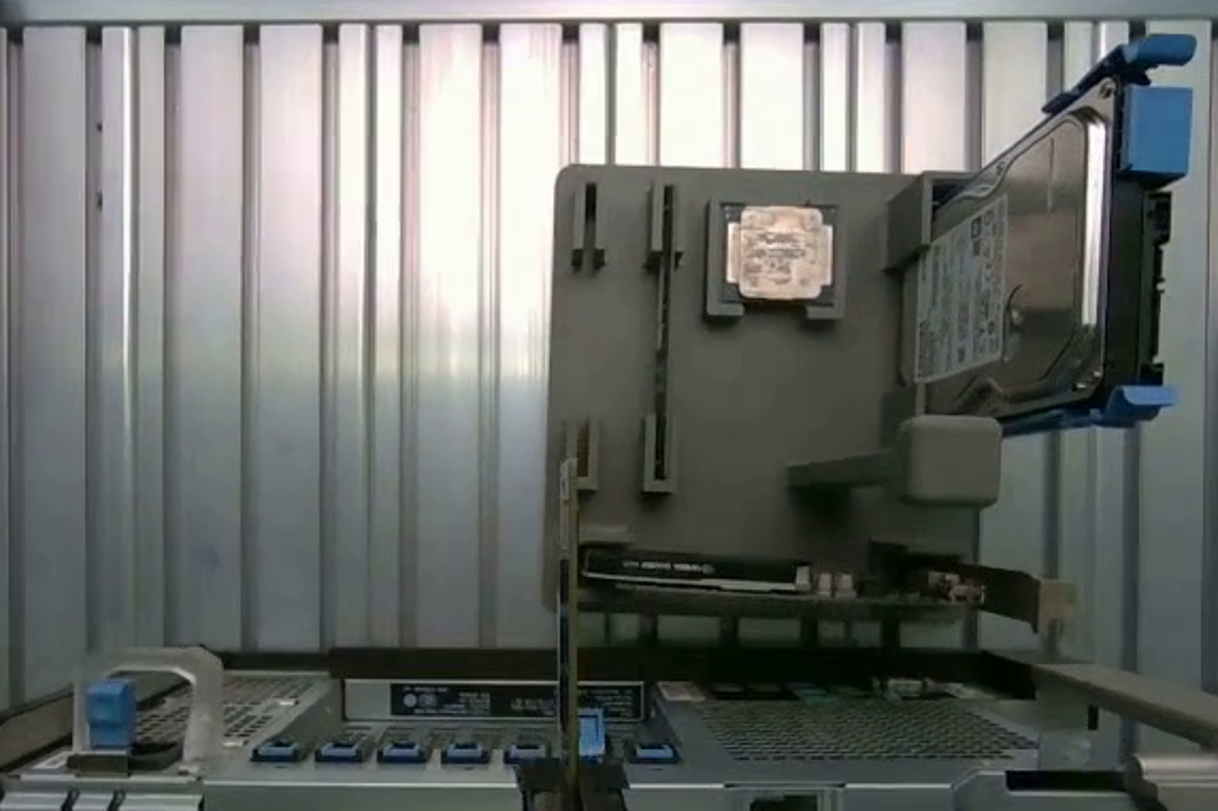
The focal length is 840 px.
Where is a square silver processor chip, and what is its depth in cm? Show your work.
Pixel: (784, 243)
Edge pixels: (733, 254), (831, 254)
Apparent size = 831 − 733 = 98 px
Real size ≈ 4.6 cm
Depth = focal length × real size / apparent size = 840 × 4.6 / 98 = 39.4 cm
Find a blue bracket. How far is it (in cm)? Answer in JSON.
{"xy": [1129, 405], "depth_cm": 24.7}
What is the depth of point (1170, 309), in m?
0.412
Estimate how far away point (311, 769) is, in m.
0.263
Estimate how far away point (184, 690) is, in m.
0.379
